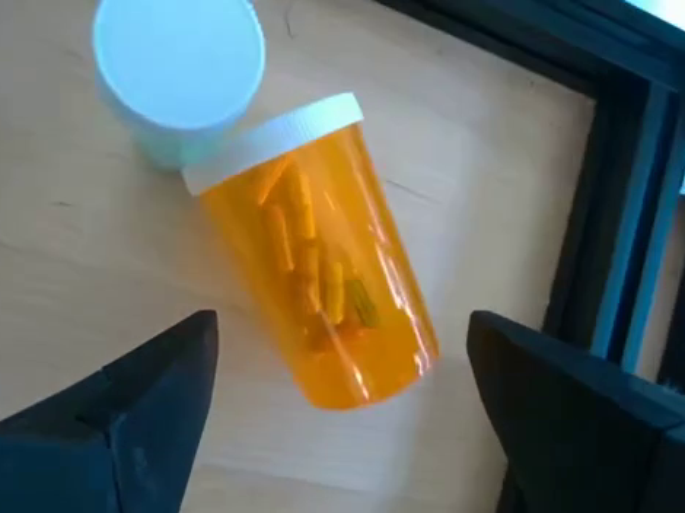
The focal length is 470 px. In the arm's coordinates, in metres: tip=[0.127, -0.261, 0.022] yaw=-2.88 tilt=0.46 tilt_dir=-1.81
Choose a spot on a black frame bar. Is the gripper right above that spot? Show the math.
Black frame bar: at (614, 219)
Spot straight below the gripper: (334, 337)
Gap right in the image: about 0.100 m
Gap up in the image: about 0.033 m
Image right, in the arm's axes = (cos(yaw), sin(yaw)) = (cos(-2.88), sin(-2.88)) = (-0.966, -0.259)
Image up, in the arm's axes = (-sin(yaw), cos(yaw)) = (0.259, -0.966)
Move = gap right * image right + gap up * image up = 0.100 * (-0.966, -0.259) + 0.033 * (0.259, -0.966) = (-0.088, -0.058) m
Target = tip + move = (0.127, -0.261) + (-0.088, -0.058) = (0.039, -0.319) m
Distance to move = sqrt((-0.088)^2 + (-0.058)^2) = 0.105 m
Lined up (within 0.02 m)? 0.105 >= 0.02, so no
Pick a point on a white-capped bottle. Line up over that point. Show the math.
White-capped bottle: at (179, 60)
Spot straight below the gripper: (334, 337)
Gap right in the image: about -0.036 m
Gap up in the image: about 0.049 m
Image right, in the arm's axes = (cos(yaw), sin(yaw)) = (cos(-2.88), sin(-2.88)) = (-0.966, -0.259)
Image up, in the arm's axes = (-sin(yaw), cos(yaw)) = (0.259, -0.966)
Move = gap right * image right + gap up * image up = -0.036 * (-0.966, -0.259) + 0.049 * (0.259, -0.966) = (0.047, -0.038) m
Target = tip + move = (0.127, -0.261) + (0.047, -0.038) = (0.174, -0.299) m
Distance to move = sqrt(0.047^2 + (-0.038)^2) = 0.060 m
Already lined up (within 0.02 m)? 0.060 >= 0.02, so no
